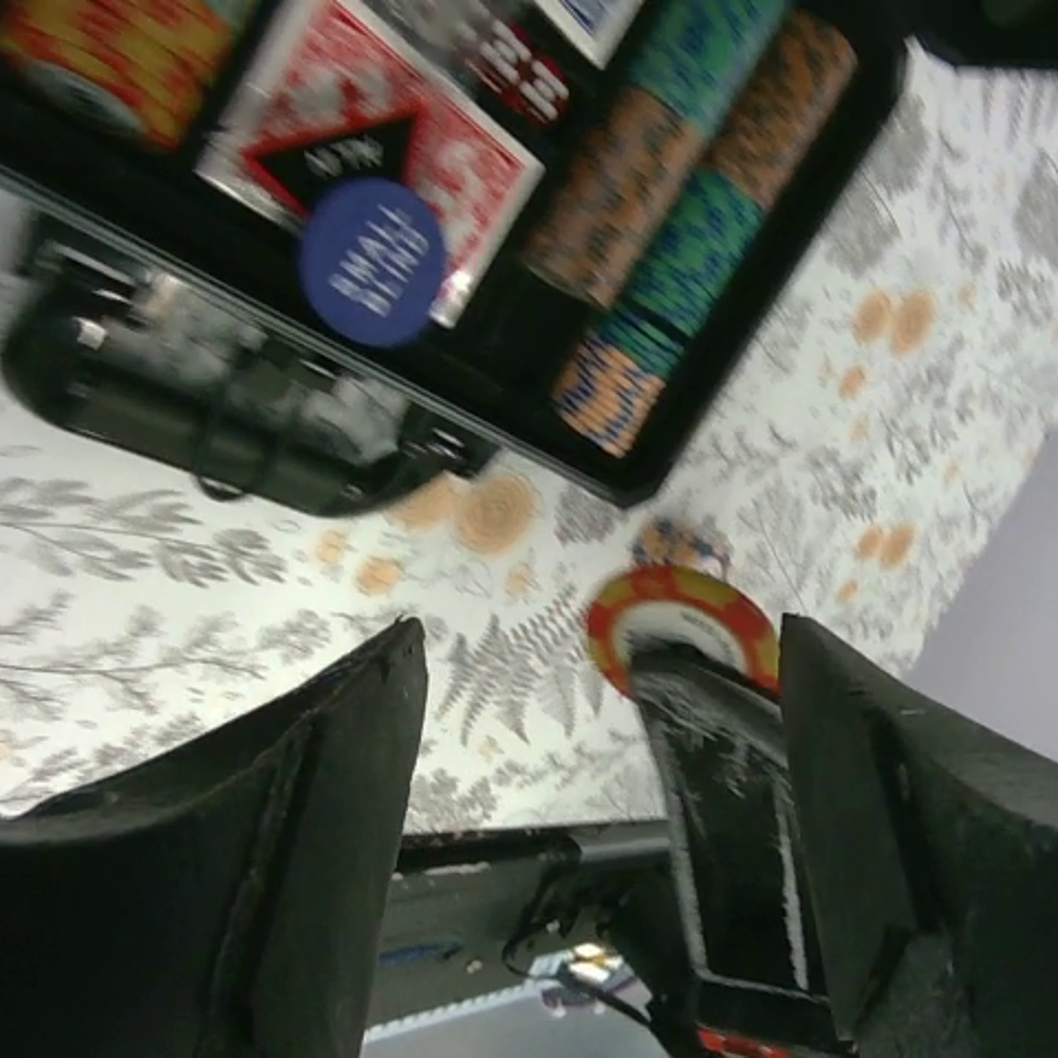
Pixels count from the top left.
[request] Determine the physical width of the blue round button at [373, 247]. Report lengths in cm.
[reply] I'd estimate 4.5 centimeters.
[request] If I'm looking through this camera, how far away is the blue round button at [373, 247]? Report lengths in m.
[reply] I'd say 0.253 meters.
